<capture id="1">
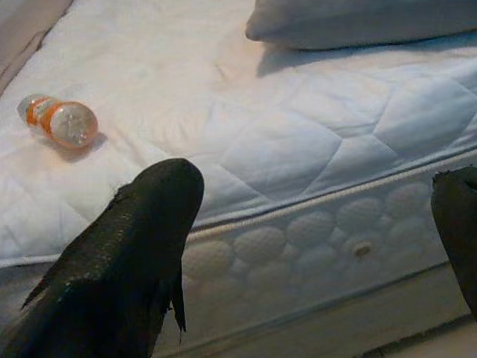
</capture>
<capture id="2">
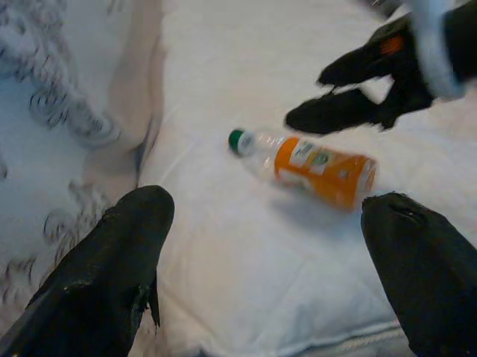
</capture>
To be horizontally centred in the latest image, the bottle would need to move left.
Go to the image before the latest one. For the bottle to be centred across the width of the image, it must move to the right.
